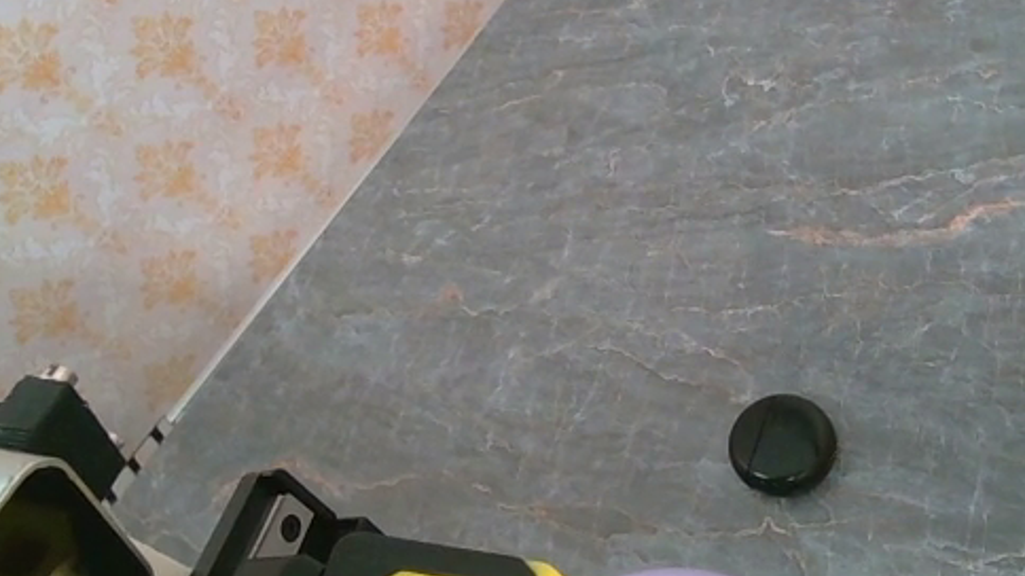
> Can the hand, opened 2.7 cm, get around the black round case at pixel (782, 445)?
No
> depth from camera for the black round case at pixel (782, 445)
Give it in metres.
Approx. 0.379 m
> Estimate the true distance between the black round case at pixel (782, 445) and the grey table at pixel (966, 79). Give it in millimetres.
Approx. 240 mm
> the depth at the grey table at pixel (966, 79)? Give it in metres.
Approx. 0.455 m
